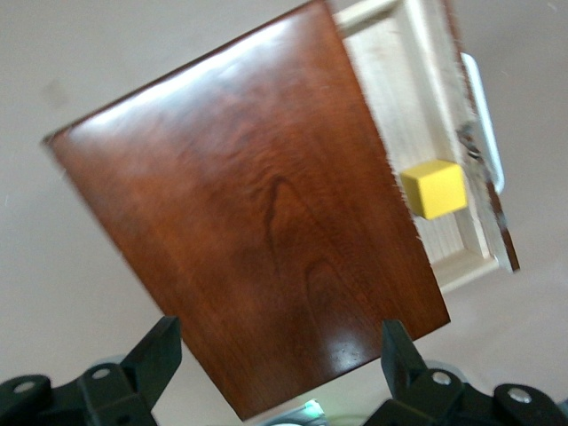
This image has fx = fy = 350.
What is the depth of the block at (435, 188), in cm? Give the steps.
True size ≈ 7.1 cm
Edge pixels: (426, 161), (445, 215)
Size in pixels = √((445 - 426)² + (215 - 161)²) = 57 px
Depth = focal length × true size / size in pixels = 350 × 7.1 / 57 = 43.6 cm
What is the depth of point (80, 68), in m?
0.451
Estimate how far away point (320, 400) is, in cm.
64.5
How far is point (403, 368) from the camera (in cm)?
11.7
